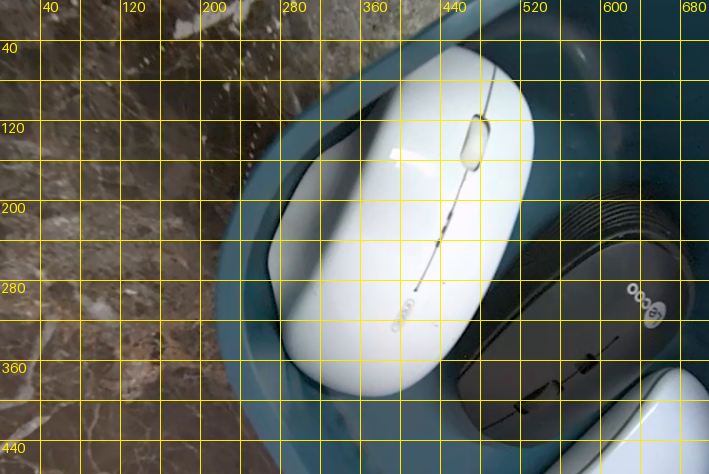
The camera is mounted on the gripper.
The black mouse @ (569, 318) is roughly 2.2 inches across.
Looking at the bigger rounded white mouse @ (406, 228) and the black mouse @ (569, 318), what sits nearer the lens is the bigger rounded white mouse.
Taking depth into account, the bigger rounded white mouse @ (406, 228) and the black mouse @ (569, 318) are 2.8 inches apart.
